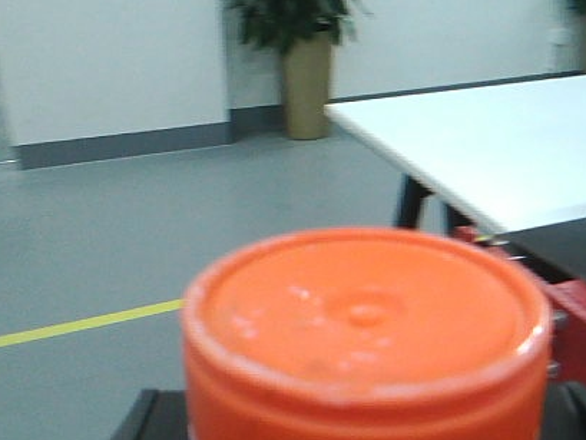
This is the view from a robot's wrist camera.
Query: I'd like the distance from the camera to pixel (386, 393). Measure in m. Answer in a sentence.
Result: Seen from the camera, pixel (386, 393) lies at a depth of 0.070 m.
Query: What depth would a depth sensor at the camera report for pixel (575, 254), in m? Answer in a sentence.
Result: As far as I can tell, pixel (575, 254) is 0.787 m from the camera.
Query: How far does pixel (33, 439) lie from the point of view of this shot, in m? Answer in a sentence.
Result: The range from the camera to pixel (33, 439) is 1.911 m.
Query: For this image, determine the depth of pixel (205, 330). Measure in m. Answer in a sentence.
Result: Pixel (205, 330) has a depth from the camera of 0.080 m.
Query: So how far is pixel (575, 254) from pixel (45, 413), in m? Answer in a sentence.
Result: A string stretched from pixel (575, 254) to pixel (45, 413) would measure 1.650 m.
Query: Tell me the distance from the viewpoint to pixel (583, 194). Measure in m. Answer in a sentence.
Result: The z-distance from the camera to pixel (583, 194) is 0.933 m.
